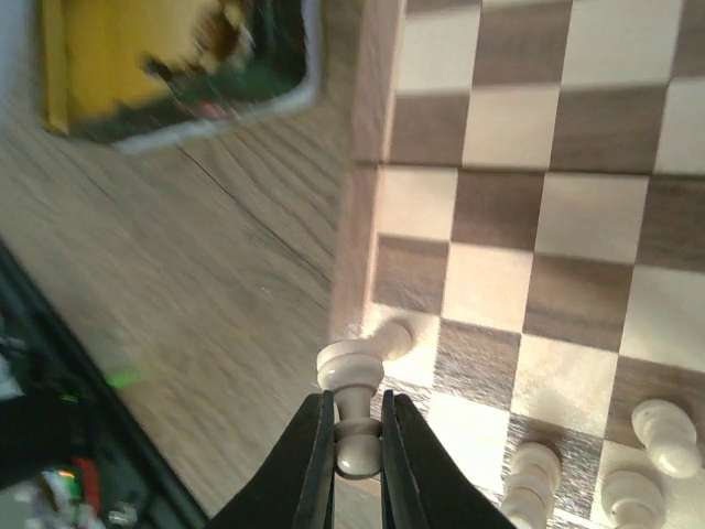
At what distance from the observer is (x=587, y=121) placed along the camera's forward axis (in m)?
0.142

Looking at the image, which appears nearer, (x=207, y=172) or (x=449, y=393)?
(x=449, y=393)

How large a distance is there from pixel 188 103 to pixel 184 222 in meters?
0.086

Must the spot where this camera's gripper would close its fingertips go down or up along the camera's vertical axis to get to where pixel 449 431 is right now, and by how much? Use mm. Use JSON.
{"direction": "down", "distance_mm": 32}

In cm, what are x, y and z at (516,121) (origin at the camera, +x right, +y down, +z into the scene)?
(5.9, -5.1, 15.3)

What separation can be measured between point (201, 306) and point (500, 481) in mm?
196

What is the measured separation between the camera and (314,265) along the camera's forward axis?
0.751 feet

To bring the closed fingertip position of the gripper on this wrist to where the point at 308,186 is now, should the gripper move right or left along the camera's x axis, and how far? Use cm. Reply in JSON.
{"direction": "left", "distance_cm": 2.4}

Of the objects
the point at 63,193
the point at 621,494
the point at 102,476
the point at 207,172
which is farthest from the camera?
the point at 63,193

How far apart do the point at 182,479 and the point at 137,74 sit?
27.5 centimetres

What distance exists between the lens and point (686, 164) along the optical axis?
13.0cm

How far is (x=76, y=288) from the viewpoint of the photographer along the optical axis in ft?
1.120

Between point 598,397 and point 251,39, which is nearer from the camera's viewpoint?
point 598,397

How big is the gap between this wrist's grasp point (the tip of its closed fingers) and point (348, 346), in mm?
17

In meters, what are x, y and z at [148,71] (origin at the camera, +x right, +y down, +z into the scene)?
(-0.118, -0.113, 0.249)

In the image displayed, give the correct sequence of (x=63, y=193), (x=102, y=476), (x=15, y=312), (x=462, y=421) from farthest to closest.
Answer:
(x=15, y=312), (x=63, y=193), (x=102, y=476), (x=462, y=421)

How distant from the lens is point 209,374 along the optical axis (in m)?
0.271

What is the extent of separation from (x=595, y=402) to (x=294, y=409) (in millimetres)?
152

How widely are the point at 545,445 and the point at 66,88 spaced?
32.9 cm

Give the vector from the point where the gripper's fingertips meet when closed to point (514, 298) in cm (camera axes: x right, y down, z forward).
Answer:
(5.8, -2.2, 6.1)

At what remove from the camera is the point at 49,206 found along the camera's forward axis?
0.356m

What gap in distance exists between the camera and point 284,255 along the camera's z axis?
23.8 centimetres

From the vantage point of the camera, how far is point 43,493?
14.30 inches

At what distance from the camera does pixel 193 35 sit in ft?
0.784

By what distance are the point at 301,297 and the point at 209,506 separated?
0.523ft

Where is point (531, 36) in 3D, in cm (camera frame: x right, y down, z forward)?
(6.4, -8.0, 14.9)

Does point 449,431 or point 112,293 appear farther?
point 112,293
